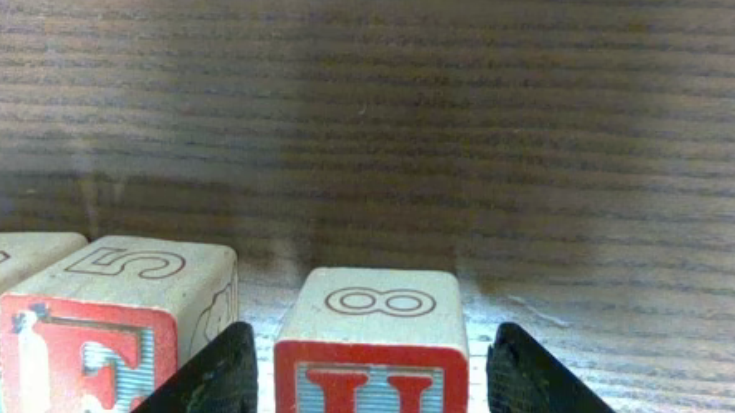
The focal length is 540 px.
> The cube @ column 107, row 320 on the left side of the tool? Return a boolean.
True
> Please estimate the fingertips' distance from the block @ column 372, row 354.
Approximately 1.6 centimetres.
